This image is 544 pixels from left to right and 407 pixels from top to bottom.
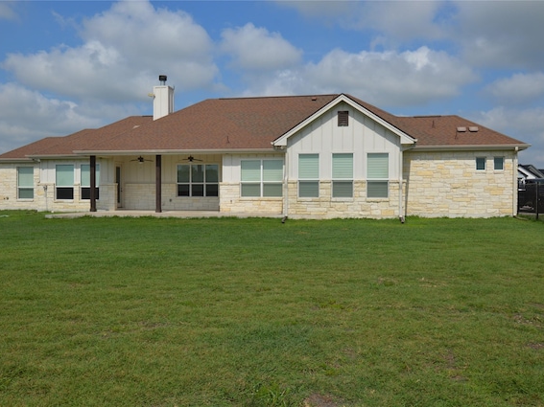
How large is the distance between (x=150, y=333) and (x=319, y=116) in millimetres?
15349

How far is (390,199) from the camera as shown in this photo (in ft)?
62.8

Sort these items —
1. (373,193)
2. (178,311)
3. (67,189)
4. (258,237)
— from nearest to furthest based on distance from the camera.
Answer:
(178,311) → (258,237) → (373,193) → (67,189)

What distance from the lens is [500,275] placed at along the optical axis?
8.01m

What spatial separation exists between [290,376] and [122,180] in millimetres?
21479

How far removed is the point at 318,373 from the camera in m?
4.00

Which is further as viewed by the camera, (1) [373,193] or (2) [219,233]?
(1) [373,193]

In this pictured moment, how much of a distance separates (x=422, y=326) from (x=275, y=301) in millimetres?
1890

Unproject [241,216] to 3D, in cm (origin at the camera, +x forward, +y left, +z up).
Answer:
(1919, 120, -53)

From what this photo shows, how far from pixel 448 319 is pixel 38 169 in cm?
2485

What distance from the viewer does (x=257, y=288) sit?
700 centimetres

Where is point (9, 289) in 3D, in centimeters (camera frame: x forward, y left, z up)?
(681, 364, -120)

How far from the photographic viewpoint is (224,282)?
7.45m

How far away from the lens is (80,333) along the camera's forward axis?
492 centimetres

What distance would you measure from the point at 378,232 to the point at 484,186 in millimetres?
7870

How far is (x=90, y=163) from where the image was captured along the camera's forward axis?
72.5 feet

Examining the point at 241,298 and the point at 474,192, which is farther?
the point at 474,192

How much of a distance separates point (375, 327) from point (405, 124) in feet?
62.8

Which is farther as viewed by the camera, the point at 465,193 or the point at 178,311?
the point at 465,193

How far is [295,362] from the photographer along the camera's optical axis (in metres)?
4.20

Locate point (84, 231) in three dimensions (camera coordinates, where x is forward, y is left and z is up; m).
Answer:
(15.43, 5.88, -0.87)

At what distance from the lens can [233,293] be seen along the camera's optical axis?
6.67 metres

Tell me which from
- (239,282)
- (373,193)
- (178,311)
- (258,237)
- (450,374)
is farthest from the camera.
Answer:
(373,193)
